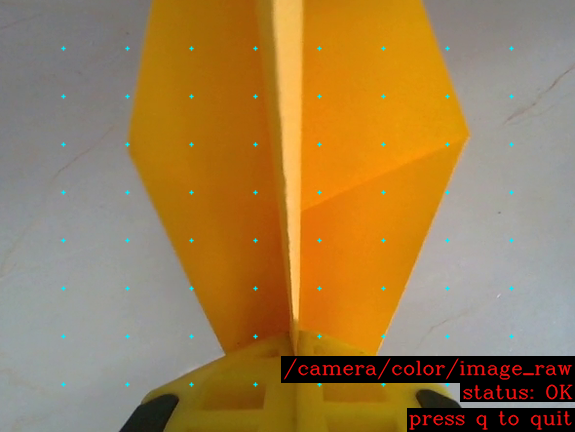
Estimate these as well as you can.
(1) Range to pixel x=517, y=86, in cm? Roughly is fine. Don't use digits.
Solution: Fifteen centimetres
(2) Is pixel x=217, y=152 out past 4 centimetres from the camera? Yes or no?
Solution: Yes
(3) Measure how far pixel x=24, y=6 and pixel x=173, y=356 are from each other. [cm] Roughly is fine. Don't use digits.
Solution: Thirteen centimetres
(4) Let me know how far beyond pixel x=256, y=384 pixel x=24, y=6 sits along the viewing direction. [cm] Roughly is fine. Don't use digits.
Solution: Five centimetres
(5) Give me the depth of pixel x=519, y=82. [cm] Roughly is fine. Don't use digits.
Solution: Fifteen centimetres
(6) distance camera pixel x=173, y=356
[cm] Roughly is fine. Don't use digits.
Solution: Fifteen centimetres
